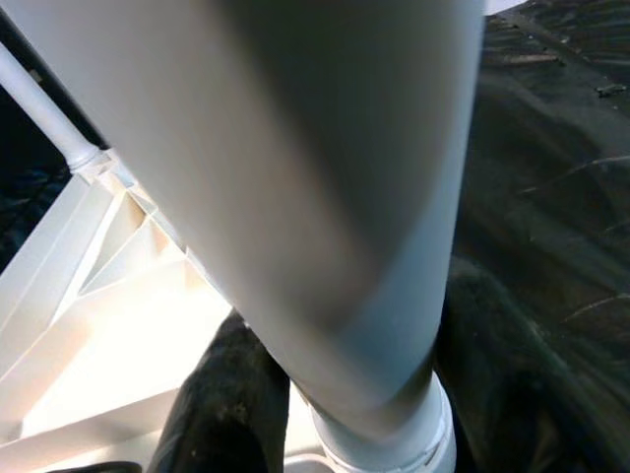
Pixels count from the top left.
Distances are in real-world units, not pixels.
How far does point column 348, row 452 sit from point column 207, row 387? About 4 centimetres apart.
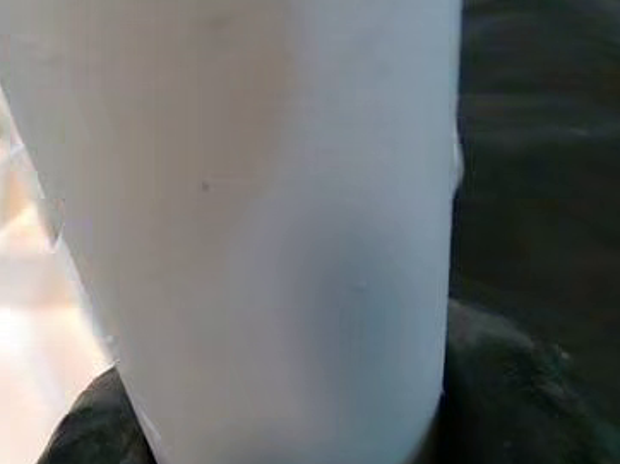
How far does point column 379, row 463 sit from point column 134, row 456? About 2 centimetres apart.
